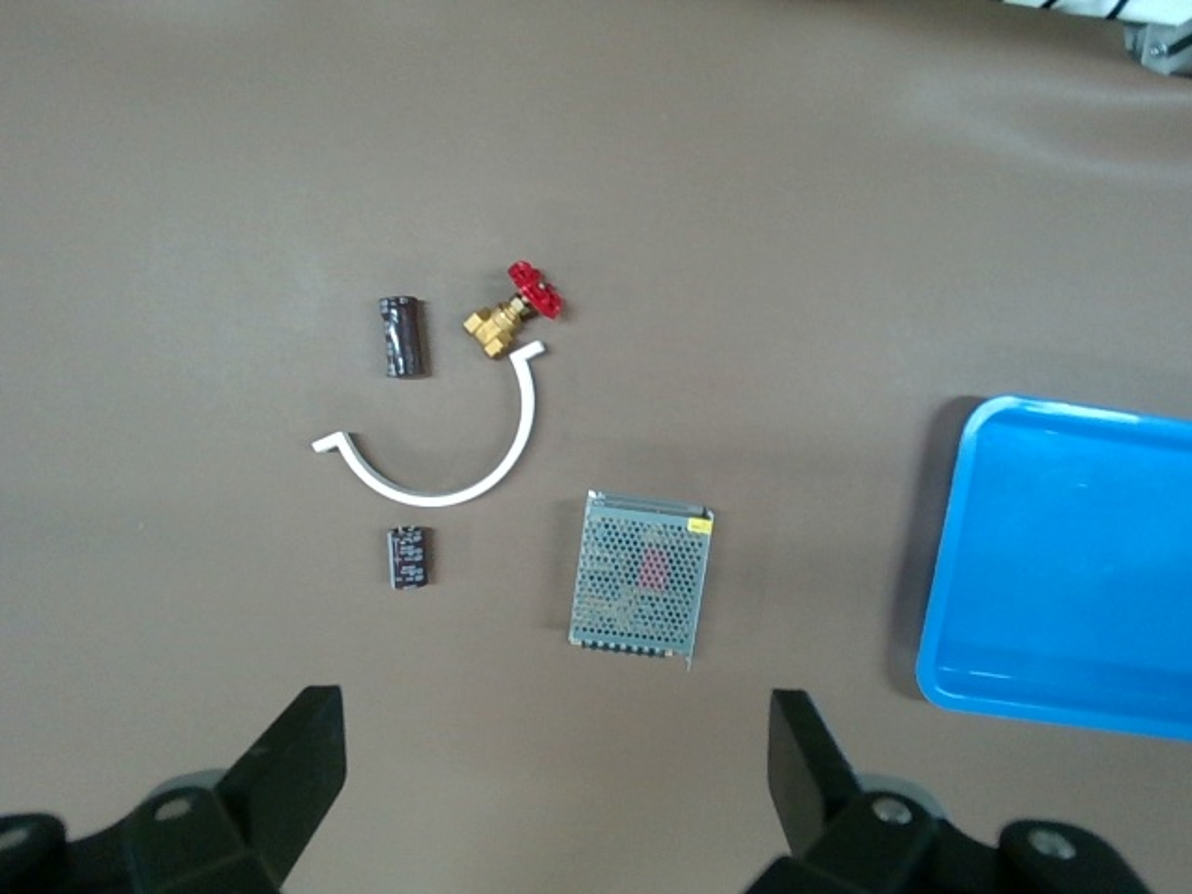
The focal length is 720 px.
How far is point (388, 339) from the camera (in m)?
0.56
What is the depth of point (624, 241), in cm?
58.1
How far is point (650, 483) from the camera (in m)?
0.60
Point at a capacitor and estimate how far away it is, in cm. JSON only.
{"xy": [399, 336], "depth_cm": 56.0}
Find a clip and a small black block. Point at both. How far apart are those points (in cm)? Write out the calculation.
Clip: at (446, 498), depth ≈ 57.6 cm
Small black block: at (410, 557), depth ≈ 58.2 cm
Difference in the image plane ≈ 5.7 cm
Depth difference = 58.2 − 57.6 = 0.6 cm
Distance = √(difference in the image plane² + depth difference²) = √(5.7² + 0.6²) = 5.7 cm
